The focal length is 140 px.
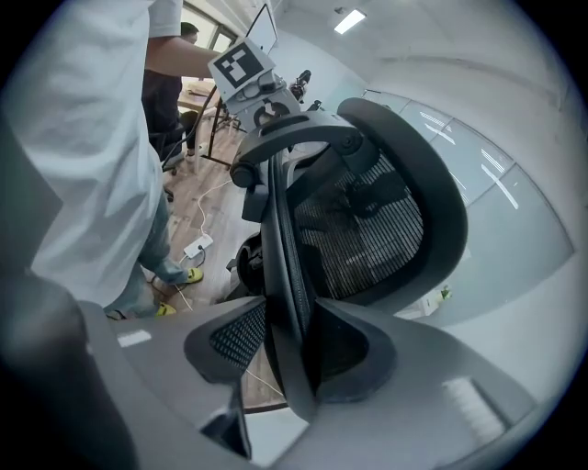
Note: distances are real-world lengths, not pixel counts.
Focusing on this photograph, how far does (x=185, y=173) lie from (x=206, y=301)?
131.4 cm

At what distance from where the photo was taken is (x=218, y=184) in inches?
53.39

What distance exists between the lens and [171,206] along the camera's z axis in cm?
99.3

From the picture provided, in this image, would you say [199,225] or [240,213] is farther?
[240,213]

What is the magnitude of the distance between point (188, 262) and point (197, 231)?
0.273 m

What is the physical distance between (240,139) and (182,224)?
1916 millimetres

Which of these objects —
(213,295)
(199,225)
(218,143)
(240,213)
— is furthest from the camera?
(218,143)

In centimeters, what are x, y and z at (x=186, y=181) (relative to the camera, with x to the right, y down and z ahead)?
(-108.1, -51.0, 118.0)

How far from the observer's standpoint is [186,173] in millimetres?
1219

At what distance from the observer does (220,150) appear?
1.689 m

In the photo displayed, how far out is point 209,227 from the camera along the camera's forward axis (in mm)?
1079

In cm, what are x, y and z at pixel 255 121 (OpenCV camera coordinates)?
(-6.6, -20.1, 21.3)

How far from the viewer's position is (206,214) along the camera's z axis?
1.123 m

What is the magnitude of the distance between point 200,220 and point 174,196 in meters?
0.384

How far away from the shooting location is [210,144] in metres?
1.259

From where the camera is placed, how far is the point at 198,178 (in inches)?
50.19

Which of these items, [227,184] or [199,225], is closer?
[199,225]

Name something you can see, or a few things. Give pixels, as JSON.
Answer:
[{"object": "backrest", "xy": [367, 221]}]
